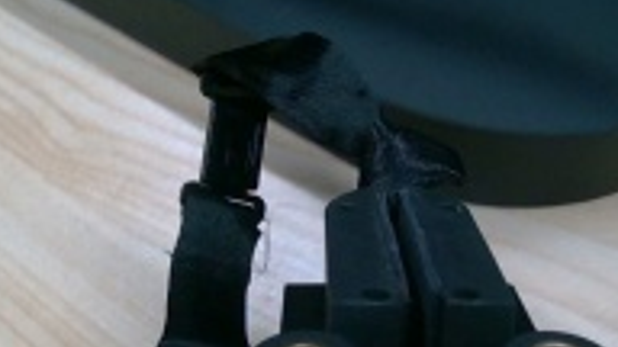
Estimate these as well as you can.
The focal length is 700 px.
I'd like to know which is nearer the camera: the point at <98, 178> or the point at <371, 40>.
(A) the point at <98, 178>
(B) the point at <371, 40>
A
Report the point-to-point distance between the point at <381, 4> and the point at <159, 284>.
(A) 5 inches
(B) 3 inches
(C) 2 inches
A
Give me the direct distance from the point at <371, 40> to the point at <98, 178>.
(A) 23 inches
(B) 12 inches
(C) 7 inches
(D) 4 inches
D
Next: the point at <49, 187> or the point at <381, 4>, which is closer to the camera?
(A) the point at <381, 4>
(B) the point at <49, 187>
B
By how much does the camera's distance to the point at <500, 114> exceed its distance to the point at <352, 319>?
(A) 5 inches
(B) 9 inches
A
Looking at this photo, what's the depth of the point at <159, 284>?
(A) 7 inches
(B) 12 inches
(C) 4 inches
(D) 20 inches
A
